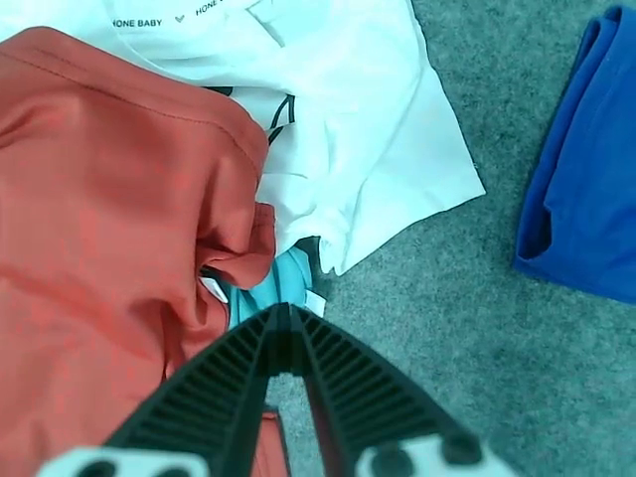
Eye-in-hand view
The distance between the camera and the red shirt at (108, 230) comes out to 7.0 in.
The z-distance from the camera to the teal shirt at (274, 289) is 9.4 in.
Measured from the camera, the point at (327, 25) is 9.4 in away.
